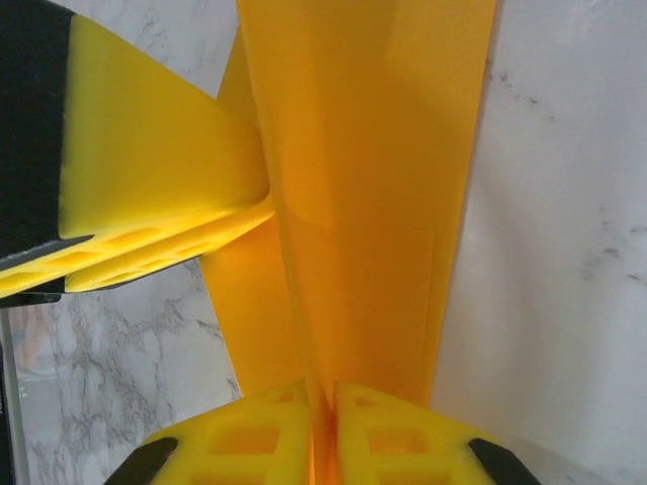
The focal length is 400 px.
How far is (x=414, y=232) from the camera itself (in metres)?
0.10

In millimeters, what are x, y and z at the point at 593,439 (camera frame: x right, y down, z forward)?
(46, 33, 66)

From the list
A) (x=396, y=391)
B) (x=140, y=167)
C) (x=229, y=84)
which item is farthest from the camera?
(x=229, y=84)

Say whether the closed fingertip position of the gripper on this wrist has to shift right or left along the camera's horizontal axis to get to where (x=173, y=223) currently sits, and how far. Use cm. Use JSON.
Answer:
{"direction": "left", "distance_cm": 2.8}

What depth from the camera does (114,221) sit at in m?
0.06

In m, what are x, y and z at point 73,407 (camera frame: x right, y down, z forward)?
(-0.141, 0.091, 0.222)

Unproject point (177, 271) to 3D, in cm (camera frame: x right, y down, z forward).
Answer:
(-6.1, 1.1, 16.5)

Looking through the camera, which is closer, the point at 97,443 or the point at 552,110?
the point at 552,110

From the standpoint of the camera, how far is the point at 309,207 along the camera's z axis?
11.4cm

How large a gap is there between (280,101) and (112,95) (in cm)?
7.3

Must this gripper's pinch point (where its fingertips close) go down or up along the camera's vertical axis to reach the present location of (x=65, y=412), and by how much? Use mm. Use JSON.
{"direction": "down", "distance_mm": 61}

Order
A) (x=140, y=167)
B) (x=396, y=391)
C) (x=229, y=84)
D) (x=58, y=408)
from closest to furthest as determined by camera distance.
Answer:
(x=140, y=167) < (x=396, y=391) < (x=229, y=84) < (x=58, y=408)

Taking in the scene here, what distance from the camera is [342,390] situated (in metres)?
0.08

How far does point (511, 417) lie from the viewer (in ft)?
0.25

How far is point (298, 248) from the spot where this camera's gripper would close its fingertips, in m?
0.04

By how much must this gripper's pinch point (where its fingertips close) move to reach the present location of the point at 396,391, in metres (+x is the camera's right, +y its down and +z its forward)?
(0.017, -0.002, 0.000)

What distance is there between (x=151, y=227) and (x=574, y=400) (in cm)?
8.2

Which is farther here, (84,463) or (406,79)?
(84,463)

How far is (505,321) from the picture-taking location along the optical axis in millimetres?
78

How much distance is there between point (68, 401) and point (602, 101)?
278mm

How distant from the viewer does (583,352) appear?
6.9cm

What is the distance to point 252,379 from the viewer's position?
120 mm

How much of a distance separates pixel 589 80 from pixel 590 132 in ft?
0.03

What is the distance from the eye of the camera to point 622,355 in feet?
0.21

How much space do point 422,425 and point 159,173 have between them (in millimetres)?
62

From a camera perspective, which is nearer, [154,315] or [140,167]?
[140,167]

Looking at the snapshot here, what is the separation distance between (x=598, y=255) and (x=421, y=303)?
0.04 m
